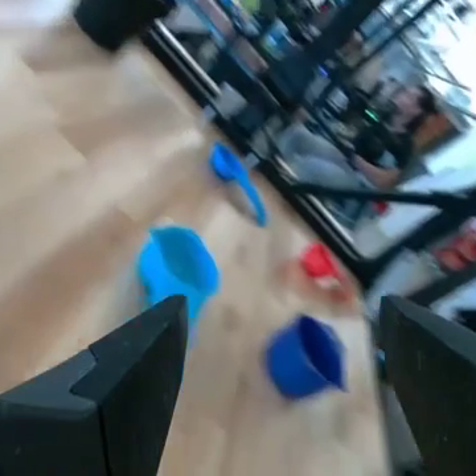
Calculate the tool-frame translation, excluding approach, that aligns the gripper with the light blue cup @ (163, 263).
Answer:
left by 7.5 cm / down by 6.9 cm
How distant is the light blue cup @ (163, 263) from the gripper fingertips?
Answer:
22.2 cm
